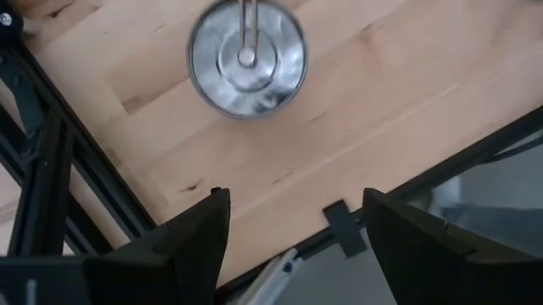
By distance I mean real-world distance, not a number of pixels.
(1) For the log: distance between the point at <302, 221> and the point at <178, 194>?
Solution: 5.3 inches.
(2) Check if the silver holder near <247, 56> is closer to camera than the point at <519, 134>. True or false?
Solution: True.
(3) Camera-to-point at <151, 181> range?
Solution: 11.1 inches.
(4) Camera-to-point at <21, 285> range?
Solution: 1.4 inches.
